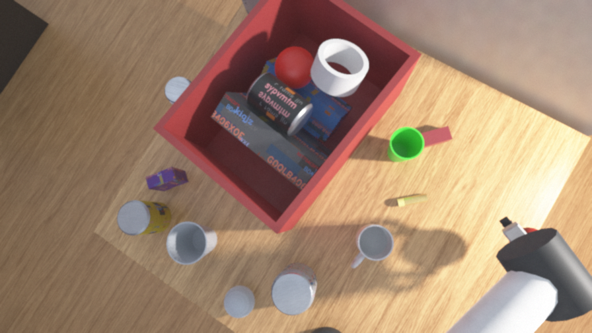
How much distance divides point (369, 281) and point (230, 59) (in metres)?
0.553

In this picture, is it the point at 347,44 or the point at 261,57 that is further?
the point at 261,57

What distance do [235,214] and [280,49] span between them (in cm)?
40.5

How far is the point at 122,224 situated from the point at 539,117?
0.941m

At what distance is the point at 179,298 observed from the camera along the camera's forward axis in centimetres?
148.2

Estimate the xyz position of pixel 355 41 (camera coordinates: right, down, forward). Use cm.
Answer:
(12.1, -25.2, 72.0)

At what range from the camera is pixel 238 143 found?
2.817 feet

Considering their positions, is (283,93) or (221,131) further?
(221,131)

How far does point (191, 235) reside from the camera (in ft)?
2.730

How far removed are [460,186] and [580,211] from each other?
3.058 feet

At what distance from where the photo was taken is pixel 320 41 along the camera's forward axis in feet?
2.762

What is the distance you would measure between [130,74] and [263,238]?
1.225m

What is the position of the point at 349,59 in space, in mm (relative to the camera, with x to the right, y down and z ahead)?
(102, -204, 676)

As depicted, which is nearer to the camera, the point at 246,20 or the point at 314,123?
the point at 246,20

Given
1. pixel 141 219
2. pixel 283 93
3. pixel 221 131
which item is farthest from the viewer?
pixel 221 131

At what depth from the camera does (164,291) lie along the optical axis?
1.493 metres

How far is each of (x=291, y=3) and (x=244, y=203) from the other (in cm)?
43.2

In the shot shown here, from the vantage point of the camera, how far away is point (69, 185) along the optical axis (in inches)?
63.09

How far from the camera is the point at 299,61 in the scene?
656 millimetres

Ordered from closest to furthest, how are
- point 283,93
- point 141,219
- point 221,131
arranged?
point 283,93
point 141,219
point 221,131

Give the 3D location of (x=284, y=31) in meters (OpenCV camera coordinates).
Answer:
(-0.026, -0.304, 0.801)

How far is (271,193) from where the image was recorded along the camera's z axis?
2.735 feet

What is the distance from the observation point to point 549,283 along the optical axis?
16.16 inches
